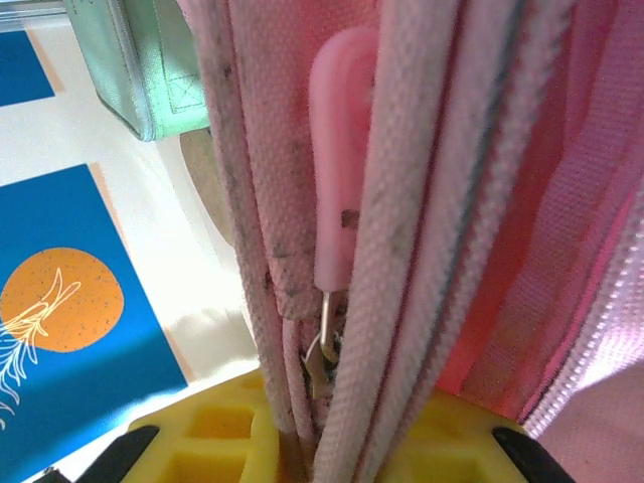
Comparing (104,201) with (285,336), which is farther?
(104,201)

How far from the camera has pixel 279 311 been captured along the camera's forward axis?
2.47 inches

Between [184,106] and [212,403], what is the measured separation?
13.36 inches

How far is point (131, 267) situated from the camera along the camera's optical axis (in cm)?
65.3

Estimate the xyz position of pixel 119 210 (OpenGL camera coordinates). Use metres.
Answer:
(-0.328, 0.048, -0.645)

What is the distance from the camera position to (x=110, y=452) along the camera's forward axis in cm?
5.6

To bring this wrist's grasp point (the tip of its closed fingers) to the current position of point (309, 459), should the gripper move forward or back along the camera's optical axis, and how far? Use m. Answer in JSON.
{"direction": "back", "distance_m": 0.028}

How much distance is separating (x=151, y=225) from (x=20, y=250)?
0.186 meters

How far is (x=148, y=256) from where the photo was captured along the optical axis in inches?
26.22

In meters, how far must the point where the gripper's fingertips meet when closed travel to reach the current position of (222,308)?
0.663

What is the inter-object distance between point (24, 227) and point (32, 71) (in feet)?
0.774

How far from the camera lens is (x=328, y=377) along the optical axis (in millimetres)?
64

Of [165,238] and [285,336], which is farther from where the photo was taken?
[165,238]

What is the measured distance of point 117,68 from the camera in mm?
344

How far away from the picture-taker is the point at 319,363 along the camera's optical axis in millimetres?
63

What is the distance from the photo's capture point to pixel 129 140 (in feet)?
2.145

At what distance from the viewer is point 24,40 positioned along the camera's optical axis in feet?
1.916

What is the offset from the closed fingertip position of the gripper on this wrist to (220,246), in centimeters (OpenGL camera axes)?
(-16.5, 2.4, -56.3)

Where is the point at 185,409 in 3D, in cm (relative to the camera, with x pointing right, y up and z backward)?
(-2.3, -3.0, -6.8)

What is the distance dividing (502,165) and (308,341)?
0.126 feet

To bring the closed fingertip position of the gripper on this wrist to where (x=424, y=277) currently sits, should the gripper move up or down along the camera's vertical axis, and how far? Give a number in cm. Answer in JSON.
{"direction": "up", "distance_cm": 2.9}

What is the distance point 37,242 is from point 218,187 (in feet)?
1.136

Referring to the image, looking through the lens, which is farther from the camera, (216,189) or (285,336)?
(216,189)

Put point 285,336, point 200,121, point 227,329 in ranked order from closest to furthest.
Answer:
point 285,336 < point 200,121 < point 227,329

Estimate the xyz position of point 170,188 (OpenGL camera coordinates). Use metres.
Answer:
(-0.258, 0.089, -0.685)

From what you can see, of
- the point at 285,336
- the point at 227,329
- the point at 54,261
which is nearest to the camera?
the point at 285,336

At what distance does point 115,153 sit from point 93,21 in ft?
1.074
